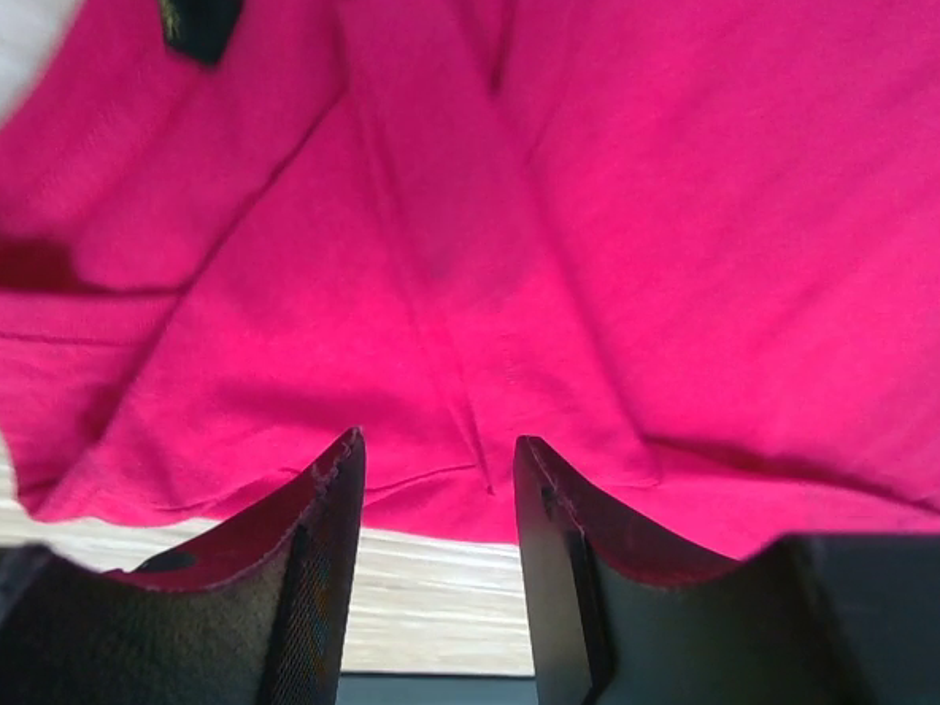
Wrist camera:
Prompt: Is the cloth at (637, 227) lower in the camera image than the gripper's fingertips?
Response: No.

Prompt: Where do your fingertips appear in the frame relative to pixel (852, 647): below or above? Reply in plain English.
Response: In the frame, the fingertips are above pixel (852, 647).

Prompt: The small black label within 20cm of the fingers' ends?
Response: yes

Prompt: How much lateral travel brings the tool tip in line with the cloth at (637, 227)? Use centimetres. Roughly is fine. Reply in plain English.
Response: It comes to 6cm right.

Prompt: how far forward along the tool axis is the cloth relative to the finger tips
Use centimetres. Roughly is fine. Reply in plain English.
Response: About 6cm, forward only.

